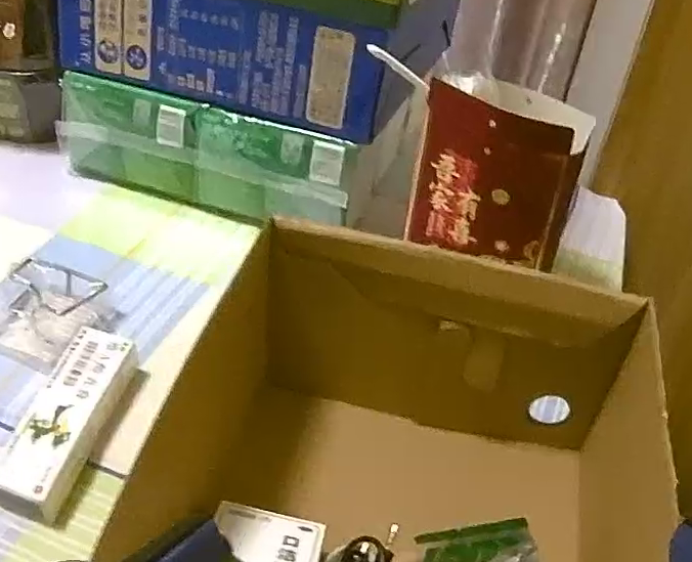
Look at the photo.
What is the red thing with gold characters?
An open red paper container
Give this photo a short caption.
Packages and containers on a patterned tabletop
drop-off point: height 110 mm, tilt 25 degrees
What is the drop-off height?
The drop-off height is 110 mm.
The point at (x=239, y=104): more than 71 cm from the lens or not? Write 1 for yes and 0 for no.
0
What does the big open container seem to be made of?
It seems to be made of brown cardboard.
